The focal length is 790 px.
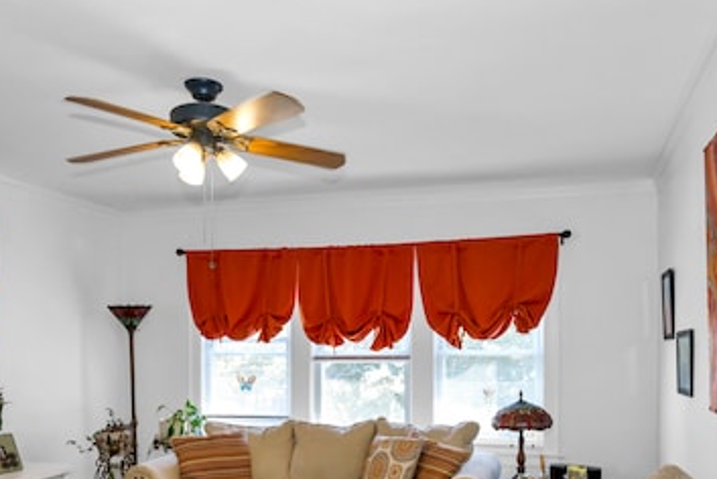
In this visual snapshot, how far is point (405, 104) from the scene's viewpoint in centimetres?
391

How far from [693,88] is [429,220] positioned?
2.59 meters

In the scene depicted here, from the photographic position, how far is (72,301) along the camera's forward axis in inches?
235

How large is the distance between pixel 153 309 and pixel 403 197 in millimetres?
2291

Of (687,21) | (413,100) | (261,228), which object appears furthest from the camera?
(261,228)

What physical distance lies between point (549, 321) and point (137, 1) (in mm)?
4006

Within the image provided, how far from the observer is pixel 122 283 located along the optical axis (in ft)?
21.7

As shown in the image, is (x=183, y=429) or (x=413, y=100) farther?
(x=183, y=429)

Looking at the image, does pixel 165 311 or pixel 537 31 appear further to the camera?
pixel 165 311

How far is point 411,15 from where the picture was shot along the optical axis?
9.41ft

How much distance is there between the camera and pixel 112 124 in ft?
13.3

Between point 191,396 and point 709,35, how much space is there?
15.4 ft

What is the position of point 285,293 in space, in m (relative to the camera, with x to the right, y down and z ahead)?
(-0.58, 0.43, 6.18)

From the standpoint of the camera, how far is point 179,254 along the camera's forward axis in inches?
257

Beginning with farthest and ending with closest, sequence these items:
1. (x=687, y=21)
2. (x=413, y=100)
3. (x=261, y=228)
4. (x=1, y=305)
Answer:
(x=261, y=228) → (x=1, y=305) → (x=413, y=100) → (x=687, y=21)

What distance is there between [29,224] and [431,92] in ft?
10.7

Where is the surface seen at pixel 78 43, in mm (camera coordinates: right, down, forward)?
(-1064, -739, 2994)

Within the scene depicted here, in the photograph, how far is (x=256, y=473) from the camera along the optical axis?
16.6ft

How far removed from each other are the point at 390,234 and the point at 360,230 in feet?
0.80

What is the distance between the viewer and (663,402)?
518 centimetres

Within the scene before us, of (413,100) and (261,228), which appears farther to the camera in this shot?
(261,228)

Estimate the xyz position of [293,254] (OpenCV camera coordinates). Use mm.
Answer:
(-515, 124, 6192)

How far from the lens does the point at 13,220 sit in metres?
5.36
